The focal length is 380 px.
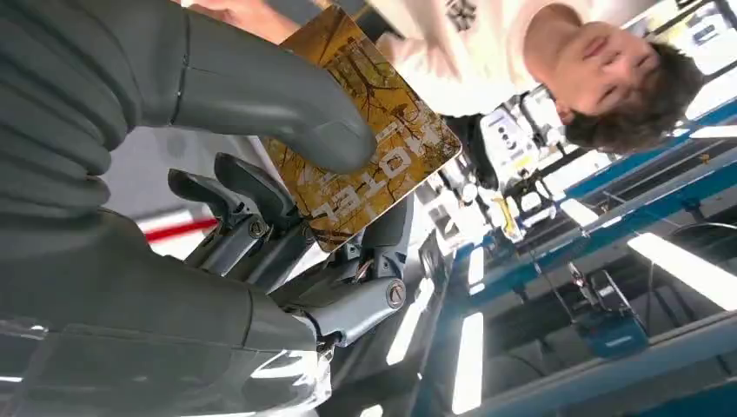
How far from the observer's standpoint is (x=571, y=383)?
200.4 cm

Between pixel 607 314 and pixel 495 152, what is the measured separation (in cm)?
97.8

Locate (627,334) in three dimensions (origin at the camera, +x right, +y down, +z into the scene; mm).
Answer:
(1225, 588, 1769)

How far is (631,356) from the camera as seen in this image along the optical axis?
1.89 metres

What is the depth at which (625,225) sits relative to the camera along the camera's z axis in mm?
3557

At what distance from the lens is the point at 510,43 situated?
73.8 cm

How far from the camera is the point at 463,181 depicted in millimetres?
1923

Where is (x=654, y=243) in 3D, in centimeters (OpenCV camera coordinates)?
(224.4, 25.5, 292.3)

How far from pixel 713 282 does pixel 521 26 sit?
239.3 centimetres

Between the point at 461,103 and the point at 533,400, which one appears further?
the point at 533,400

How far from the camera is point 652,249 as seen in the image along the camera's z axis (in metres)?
2.87

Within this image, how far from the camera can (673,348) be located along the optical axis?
71.33 inches

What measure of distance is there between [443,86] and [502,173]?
1.21 meters

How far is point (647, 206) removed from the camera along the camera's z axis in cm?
349.2

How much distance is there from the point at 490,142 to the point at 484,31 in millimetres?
1198

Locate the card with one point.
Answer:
[401, 128]
